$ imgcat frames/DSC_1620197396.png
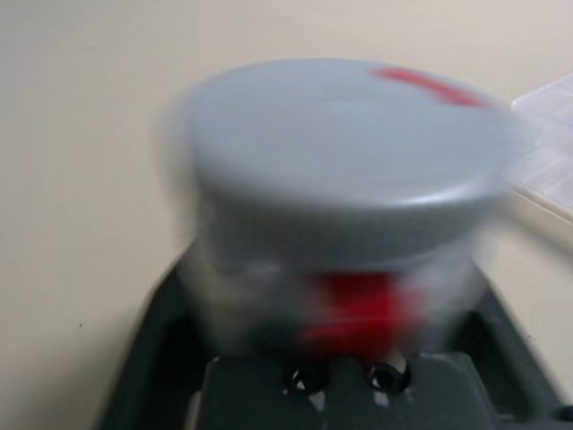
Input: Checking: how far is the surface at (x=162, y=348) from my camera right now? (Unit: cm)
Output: 7.7 centimetres
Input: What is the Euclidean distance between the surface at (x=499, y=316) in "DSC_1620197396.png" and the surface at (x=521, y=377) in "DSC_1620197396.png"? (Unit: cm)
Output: 1.4 centimetres
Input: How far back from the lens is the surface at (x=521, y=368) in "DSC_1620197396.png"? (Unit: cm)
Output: 7.0 centimetres
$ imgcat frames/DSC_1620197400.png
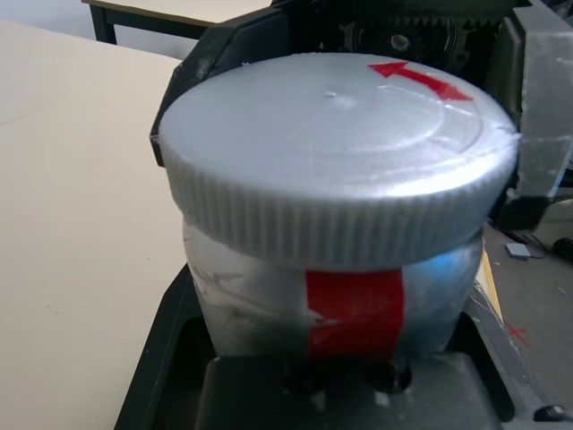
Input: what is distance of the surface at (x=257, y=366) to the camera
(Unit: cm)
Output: 6.1 centimetres
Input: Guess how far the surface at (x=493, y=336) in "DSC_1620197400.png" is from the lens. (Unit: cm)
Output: 7.6 centimetres
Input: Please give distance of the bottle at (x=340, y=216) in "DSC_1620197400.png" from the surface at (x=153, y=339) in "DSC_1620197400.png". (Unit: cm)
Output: 5.3 centimetres
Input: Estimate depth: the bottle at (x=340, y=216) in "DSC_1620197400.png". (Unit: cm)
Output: 5.1 centimetres
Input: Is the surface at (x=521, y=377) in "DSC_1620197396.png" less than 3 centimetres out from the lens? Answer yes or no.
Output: No
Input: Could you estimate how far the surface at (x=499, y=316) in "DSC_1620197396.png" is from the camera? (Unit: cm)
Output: 8.0 centimetres
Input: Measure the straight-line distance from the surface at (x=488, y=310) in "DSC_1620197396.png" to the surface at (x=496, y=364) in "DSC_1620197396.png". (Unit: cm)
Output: 1.2 centimetres
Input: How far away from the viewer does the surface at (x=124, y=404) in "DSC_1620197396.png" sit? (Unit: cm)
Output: 6.6 centimetres
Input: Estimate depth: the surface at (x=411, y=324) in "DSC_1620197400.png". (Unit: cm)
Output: 6.3 centimetres
